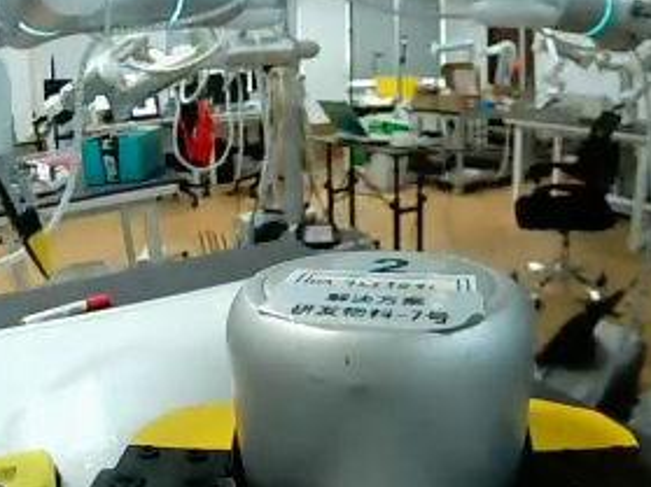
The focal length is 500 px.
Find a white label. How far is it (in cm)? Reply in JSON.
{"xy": [376, 301], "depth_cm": 7.4}
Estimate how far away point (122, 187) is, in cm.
141.9
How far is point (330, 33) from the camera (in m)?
4.959
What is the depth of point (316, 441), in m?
0.064
